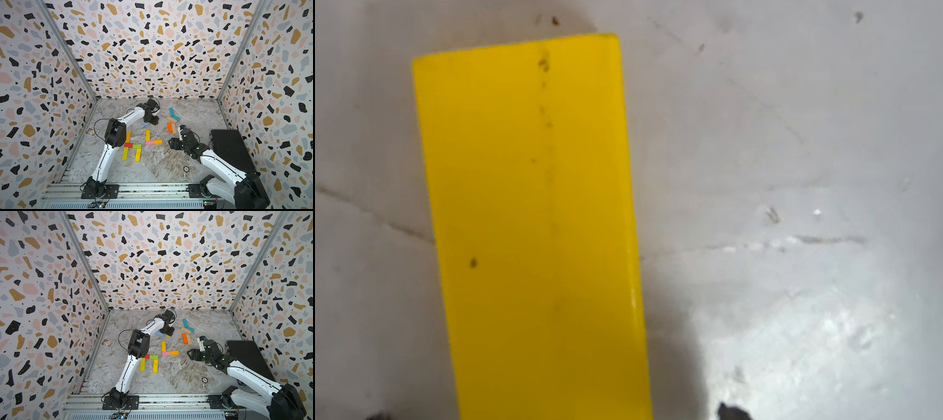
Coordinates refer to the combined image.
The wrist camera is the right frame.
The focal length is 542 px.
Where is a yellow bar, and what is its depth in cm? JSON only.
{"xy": [535, 254], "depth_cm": 7.5}
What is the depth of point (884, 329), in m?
0.103
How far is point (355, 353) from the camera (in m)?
0.094
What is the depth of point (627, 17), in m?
0.091
